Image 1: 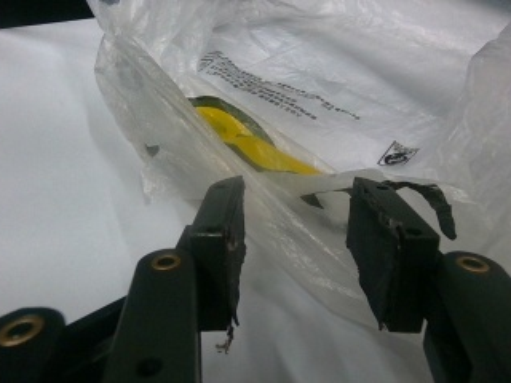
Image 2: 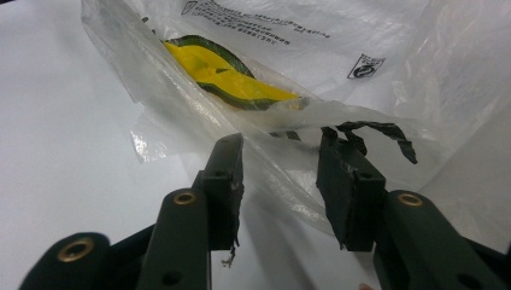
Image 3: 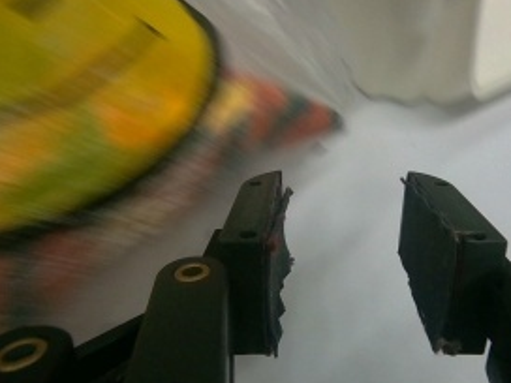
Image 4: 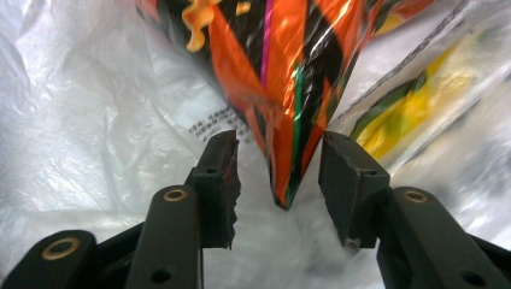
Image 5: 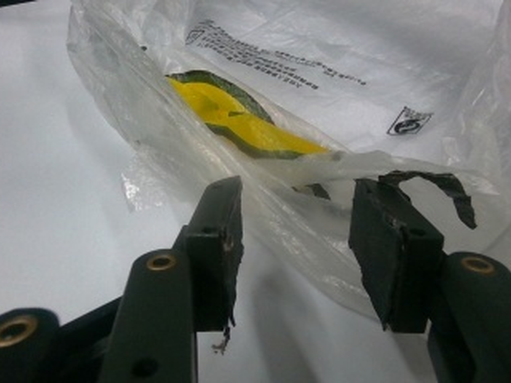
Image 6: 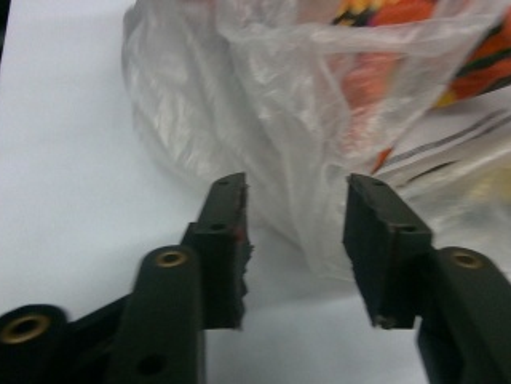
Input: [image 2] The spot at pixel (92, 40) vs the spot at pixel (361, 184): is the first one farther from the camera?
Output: Yes.
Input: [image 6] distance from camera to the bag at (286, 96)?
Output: That's 12.1cm.
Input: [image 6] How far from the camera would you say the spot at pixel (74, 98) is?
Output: The spot at pixel (74, 98) sits about 20.4cm away.
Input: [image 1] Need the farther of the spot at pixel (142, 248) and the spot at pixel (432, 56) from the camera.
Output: The spot at pixel (432, 56), by depth.
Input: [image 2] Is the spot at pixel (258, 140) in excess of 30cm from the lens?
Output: No.
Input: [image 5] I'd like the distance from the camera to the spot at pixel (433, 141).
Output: About 16.5cm from the camera.
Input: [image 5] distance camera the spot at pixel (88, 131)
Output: That's 18.2cm.
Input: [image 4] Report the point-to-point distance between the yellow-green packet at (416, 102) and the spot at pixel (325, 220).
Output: 7.1cm
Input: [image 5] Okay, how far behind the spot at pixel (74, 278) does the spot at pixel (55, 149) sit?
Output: Around 4.5cm deeper.
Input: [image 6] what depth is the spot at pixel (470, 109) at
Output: That's 20.2cm.
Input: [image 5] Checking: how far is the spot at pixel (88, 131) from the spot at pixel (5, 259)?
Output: My estimate is 7.4cm.
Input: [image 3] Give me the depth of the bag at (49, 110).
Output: Estimated at 11.1cm.
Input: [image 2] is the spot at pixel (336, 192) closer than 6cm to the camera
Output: No.
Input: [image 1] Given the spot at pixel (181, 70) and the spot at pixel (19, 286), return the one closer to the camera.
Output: Looks like the spot at pixel (19, 286).
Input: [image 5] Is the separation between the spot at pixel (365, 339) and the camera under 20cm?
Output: Yes.
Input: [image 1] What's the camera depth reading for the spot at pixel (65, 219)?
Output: I'd estimate 15.6cm.
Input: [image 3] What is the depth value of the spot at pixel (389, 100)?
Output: Close to 23.6cm.
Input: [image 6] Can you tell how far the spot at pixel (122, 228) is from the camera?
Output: That's 15.6cm.
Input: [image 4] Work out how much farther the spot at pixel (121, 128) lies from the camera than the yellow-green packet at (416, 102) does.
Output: My estimate is 4.2cm.
